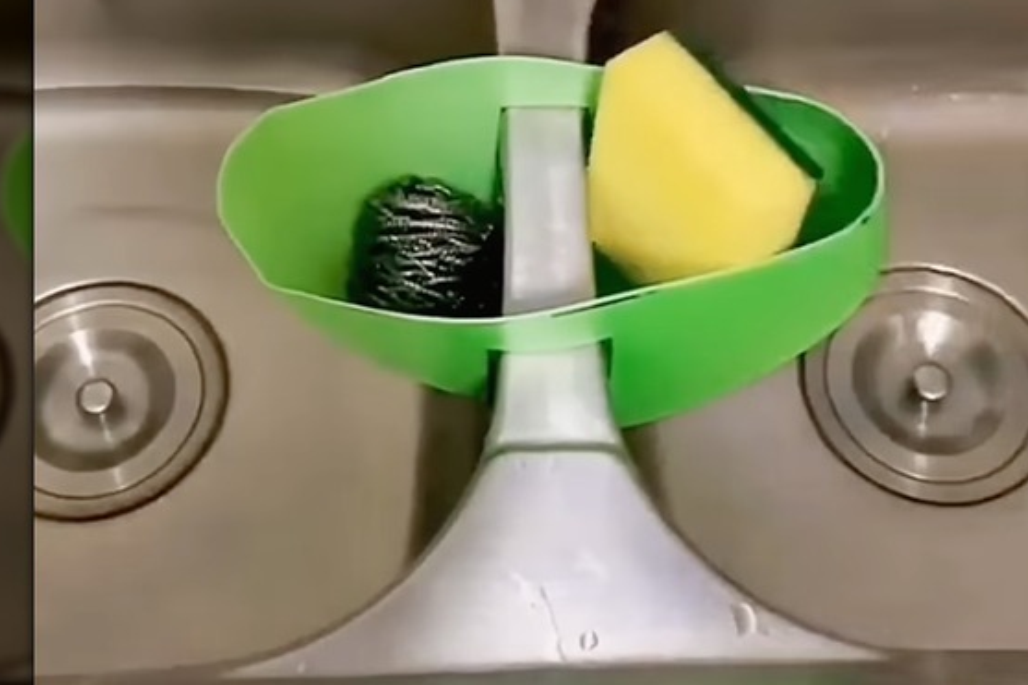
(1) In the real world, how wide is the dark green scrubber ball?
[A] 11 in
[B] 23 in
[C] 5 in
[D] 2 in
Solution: D
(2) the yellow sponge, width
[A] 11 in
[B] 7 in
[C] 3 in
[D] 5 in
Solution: C
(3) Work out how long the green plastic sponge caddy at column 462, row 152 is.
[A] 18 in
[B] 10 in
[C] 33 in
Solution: B
